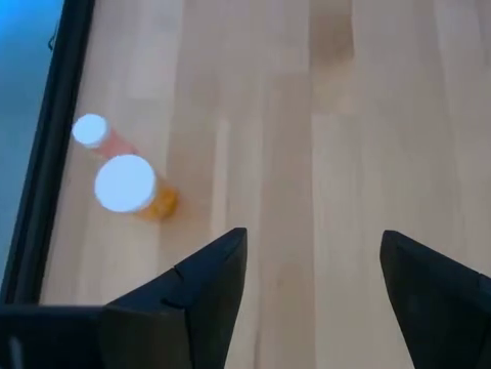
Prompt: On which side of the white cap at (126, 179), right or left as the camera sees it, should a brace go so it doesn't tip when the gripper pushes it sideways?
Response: left

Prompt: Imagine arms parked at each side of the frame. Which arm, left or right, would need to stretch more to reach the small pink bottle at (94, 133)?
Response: right

